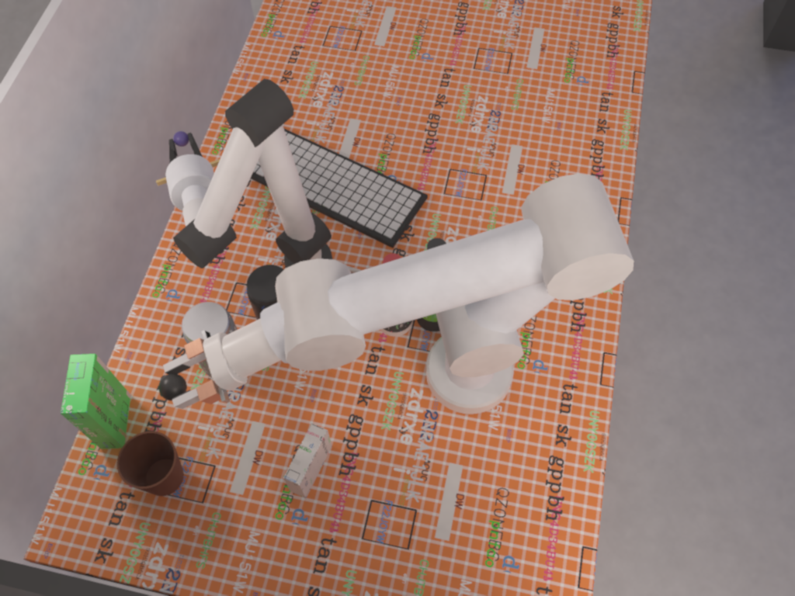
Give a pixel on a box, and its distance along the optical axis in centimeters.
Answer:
(95, 401), 116.4 centimeters

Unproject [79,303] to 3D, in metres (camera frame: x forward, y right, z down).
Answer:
(1.733, -0.699, 0.011)

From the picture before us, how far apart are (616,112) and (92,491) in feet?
3.923

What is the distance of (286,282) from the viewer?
1080mm

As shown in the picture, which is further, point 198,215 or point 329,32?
point 329,32

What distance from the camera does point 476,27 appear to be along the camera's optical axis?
1710 mm

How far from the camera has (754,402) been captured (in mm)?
2154

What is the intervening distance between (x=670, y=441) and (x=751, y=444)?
21.3 cm

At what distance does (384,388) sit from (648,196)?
1.498m

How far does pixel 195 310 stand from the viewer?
1.235 meters

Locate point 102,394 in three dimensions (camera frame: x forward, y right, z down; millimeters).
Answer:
(1189, -446, 146)

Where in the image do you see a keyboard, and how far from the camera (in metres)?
(352,191), 1.488 metres

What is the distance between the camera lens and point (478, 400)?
1.267 m

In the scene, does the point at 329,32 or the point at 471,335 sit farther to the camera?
the point at 329,32

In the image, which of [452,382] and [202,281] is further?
[202,281]

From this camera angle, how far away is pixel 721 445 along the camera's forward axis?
2.099 meters

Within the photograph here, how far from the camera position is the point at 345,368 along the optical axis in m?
1.335

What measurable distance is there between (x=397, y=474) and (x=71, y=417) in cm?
49.7

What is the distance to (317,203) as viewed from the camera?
1480mm
